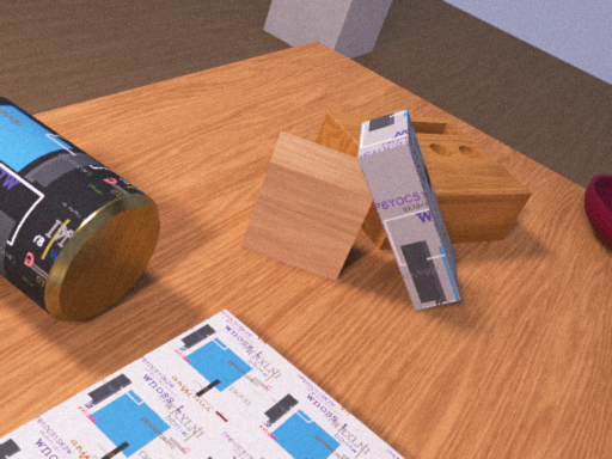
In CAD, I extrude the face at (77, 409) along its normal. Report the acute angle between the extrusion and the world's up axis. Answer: 0 deg.
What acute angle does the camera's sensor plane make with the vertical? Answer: 33 deg.
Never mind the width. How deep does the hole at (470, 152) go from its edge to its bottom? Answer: 0.4 cm.
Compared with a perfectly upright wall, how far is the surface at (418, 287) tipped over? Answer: 0 deg.
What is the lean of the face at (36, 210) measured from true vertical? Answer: 44 deg.
